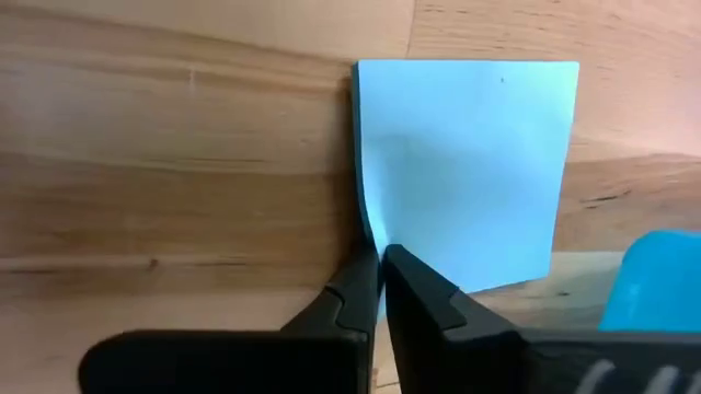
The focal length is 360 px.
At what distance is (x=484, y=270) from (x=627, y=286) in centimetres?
4.8

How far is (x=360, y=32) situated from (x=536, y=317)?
5.38 inches

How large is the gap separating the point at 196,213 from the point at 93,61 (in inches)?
1.69

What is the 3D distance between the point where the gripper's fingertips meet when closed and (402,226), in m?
0.014

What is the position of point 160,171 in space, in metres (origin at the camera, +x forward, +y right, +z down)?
(0.092, -0.050, -0.007)

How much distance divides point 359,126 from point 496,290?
0.290 ft

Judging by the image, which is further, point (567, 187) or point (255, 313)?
point (567, 187)

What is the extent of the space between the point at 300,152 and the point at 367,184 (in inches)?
0.88

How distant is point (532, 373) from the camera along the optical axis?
1.41 inches

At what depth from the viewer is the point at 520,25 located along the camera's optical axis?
0.113 meters

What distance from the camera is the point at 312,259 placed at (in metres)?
0.113

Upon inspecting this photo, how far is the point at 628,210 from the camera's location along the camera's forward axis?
0.154 metres

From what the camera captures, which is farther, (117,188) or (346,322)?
(117,188)

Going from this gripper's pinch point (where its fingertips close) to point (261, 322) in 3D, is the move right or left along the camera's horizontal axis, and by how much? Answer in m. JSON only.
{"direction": "left", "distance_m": 0.039}

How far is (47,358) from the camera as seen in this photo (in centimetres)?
9.6

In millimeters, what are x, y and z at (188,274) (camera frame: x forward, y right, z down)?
(101, -47, 21)

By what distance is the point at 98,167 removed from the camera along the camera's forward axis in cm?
8.7

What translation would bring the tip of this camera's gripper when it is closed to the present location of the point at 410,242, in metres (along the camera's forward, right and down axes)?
(0.009, 0.009, -0.005)

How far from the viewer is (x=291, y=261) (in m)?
0.111

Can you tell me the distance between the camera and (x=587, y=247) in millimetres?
152

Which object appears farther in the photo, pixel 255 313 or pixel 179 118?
pixel 255 313

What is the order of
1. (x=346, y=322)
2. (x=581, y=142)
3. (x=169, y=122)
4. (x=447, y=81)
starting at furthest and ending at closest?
1. (x=581, y=142)
2. (x=447, y=81)
3. (x=169, y=122)
4. (x=346, y=322)

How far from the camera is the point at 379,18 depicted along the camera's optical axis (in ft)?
0.325

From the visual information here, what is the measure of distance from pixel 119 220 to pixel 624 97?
7.00 inches

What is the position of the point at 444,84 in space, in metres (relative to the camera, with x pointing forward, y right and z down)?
(0.110, 0.028, -0.036)

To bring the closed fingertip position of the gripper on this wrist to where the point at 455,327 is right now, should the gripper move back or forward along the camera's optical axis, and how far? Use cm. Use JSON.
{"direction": "back", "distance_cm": 5.2}

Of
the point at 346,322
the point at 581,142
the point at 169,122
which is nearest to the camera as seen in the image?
the point at 346,322
